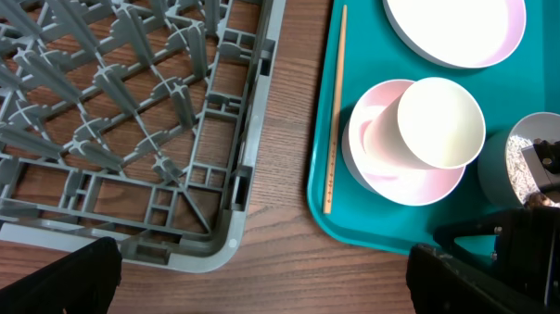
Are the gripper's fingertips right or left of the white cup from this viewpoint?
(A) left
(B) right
(A) left
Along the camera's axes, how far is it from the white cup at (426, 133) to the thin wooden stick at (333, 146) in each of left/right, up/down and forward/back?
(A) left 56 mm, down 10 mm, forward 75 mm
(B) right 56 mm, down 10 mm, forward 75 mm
(A) left 56 mm, down 10 mm, forward 75 mm
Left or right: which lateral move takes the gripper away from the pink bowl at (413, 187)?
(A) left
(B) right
(A) left
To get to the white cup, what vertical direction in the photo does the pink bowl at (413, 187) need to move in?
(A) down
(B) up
(B) up
